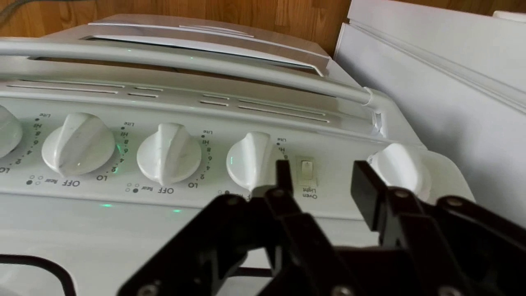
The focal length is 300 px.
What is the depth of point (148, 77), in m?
0.38
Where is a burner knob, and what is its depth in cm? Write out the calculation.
Pixel: (254, 153)
Endpoints: (232, 178), (277, 147)
Span in pixels = sqrt((277 - 232)^2 + (178 - 147)^2) = 55 px
Actual span ≈ 4.7 cm
Distance from the camera = focal length * actual span / span in pixels = 300 * 4.7 / 55 = 25.6 cm
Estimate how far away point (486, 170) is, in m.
0.39
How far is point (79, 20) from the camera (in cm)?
101.2
